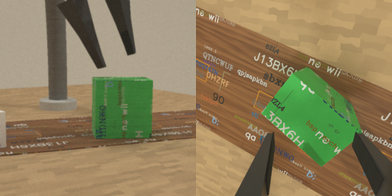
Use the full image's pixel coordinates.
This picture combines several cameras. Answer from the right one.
fingertips → the box at x=313, y=116: 3 cm
